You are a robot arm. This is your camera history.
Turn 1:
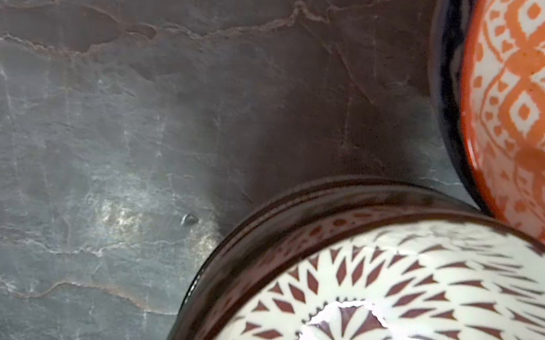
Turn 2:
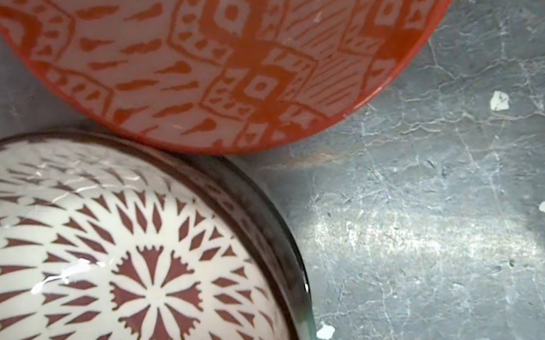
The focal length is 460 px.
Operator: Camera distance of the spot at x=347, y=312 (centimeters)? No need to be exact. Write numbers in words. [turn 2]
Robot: twenty centimetres
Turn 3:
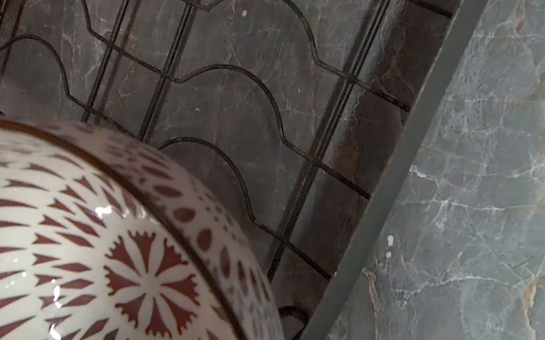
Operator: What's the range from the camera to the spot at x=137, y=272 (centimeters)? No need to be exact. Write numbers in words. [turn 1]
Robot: twenty centimetres
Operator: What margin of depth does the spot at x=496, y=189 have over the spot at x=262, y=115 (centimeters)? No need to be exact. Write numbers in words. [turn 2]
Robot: six centimetres
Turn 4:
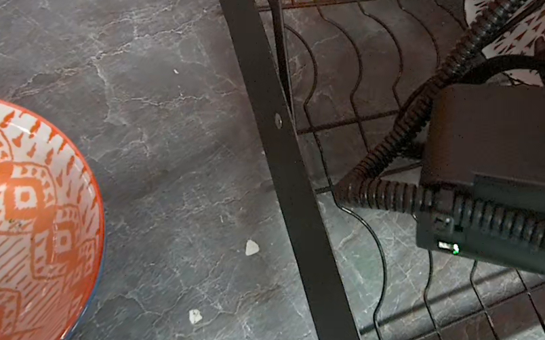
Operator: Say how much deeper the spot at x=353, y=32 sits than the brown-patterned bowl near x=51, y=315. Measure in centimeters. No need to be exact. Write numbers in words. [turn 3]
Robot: six centimetres
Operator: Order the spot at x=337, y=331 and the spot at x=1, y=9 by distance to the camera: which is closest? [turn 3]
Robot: the spot at x=337, y=331
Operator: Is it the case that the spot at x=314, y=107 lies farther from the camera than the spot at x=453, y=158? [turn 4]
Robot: yes
